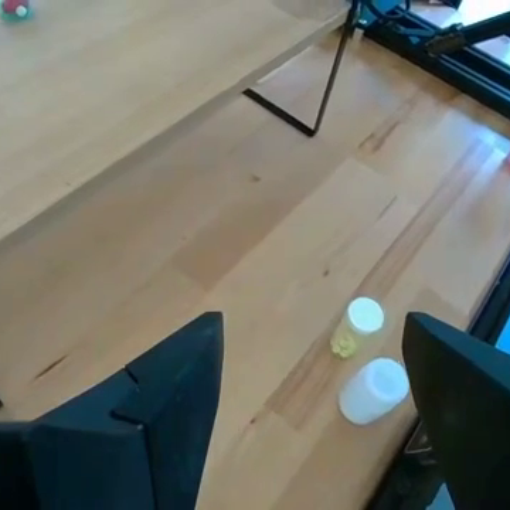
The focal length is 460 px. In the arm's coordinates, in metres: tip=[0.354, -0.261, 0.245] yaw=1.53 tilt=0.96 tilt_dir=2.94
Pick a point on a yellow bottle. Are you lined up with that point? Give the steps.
Yellow bottle: pixel (361, 325)
Going straight down, the gripper lands at: (200, 486)
Offset right in the picture ≈ 0.097 m
Offset up in the picture ≈ 0.096 m
Picture right, in the arm's axes = (cos(yaw), sin(yaw)) = (cos(1.53), sin(1.53)) = (0.041, 0.999)
Picture up, in the arm's axes = (-sin(yaw), cos(yaw)) = (-0.999, 0.041)
Move = offset right * picture right + offset up * picture up = 0.097 * (0.041, 0.999) + 0.096 * (-0.999, 0.041) = (-0.092, 0.101) m
Target = tip + move = (0.354, -0.261) + (-0.092, 0.101) = (0.262, -0.160) m
Distance to move = sqrt((-0.092)^2 + 0.101^2) = 0.137 m
Lined up (within 0.02 m)? 0.137 >= 0.02, so no
